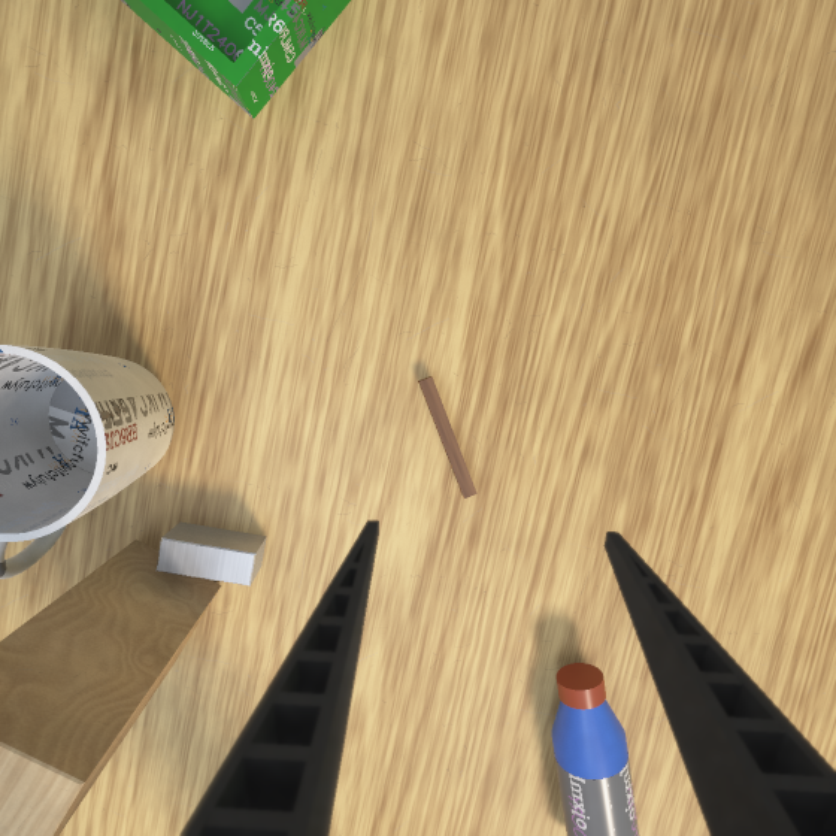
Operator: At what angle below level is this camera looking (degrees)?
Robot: 83
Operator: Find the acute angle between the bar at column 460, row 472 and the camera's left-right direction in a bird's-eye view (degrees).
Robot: 69
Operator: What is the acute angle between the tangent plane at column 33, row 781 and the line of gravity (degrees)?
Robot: 90
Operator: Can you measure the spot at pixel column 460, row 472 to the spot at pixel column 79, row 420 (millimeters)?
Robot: 239
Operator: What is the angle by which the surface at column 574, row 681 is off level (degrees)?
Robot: 90
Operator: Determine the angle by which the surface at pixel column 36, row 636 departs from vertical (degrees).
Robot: 0
